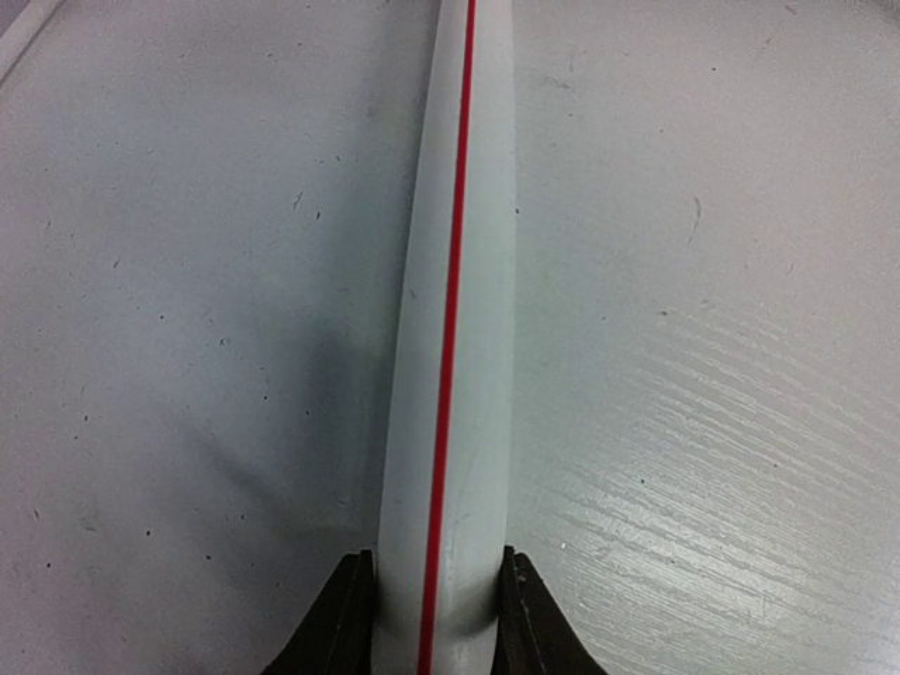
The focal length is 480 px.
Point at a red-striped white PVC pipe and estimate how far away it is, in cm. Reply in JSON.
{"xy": [442, 535], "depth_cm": 8.9}
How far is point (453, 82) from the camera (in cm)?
13.5
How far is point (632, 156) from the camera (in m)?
0.129
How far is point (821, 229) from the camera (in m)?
0.114
